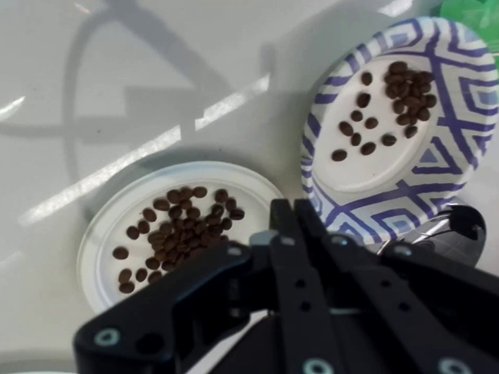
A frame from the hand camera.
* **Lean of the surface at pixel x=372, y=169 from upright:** 89 degrees
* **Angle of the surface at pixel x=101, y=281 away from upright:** 56 degrees
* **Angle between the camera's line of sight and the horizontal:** 55 degrees
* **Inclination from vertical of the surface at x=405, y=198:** 26 degrees
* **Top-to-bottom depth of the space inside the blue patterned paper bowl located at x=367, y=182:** 3.4 cm
